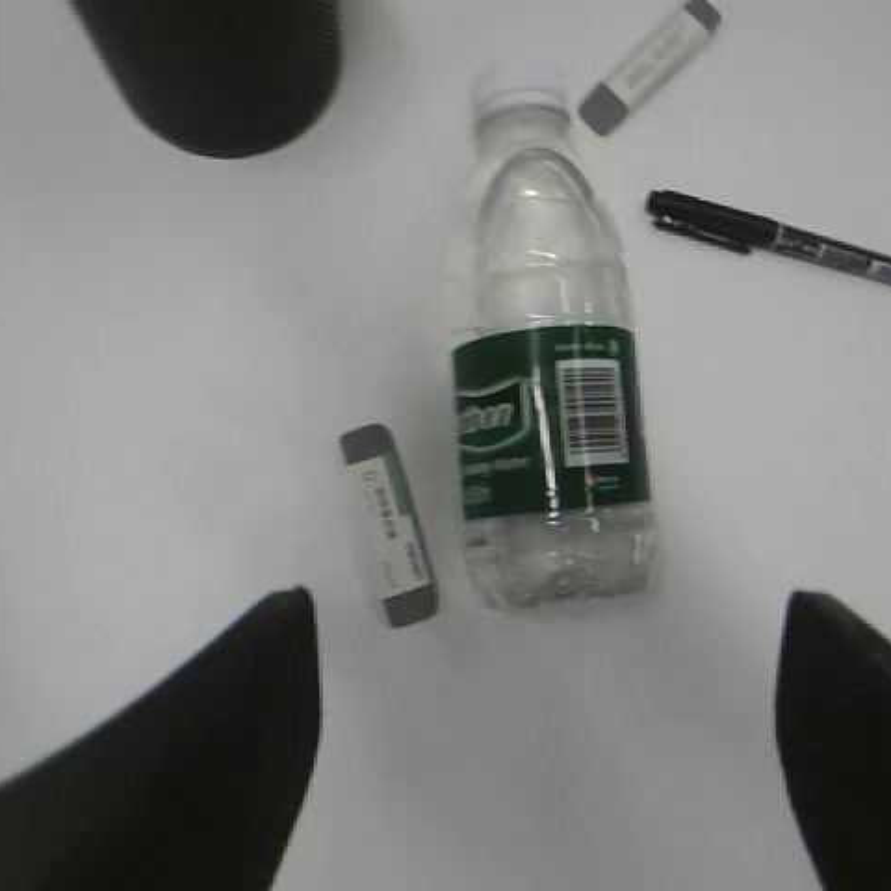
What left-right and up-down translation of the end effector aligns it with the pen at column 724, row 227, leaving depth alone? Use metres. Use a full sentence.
You point straight at the pen at column 724, row 227 after moving 0.068 m to the right and 0.017 m up.

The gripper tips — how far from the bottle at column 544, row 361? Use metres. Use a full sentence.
Measured from the fingertips, the bottle at column 544, row 361 is 0.144 m away.

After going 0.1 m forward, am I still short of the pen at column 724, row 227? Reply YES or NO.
YES

